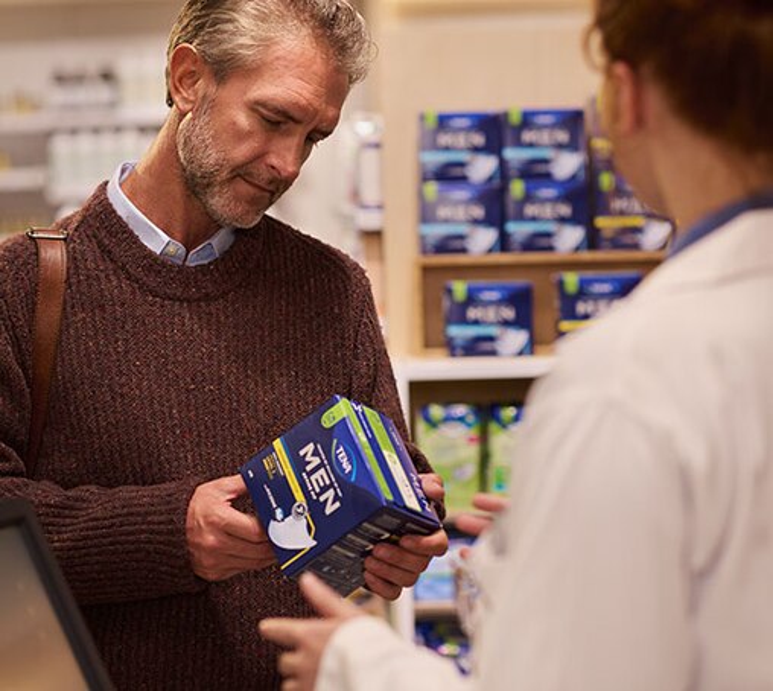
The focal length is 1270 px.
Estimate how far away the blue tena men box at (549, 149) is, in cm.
368.6
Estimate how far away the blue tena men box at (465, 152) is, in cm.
369.3
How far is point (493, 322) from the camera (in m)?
3.666
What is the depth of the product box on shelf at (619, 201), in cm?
373.6
